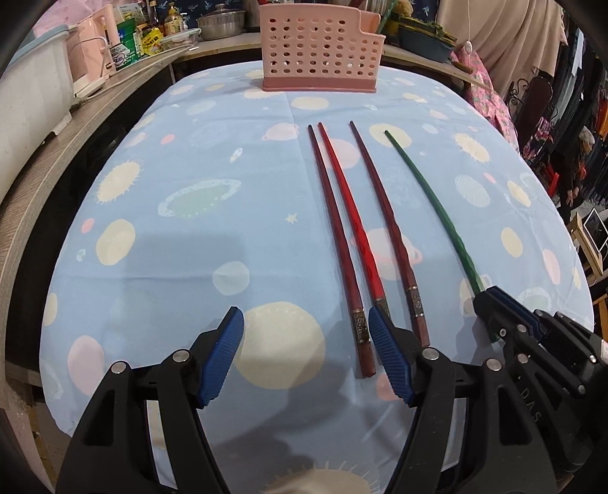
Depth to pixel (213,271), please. 14.4 centimetres
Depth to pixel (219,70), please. 38.1 centimetres
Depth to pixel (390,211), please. 17.0 centimetres
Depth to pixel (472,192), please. 19.5 centimetres
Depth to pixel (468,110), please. 33.5 centimetres
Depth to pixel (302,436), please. 9.4 centimetres
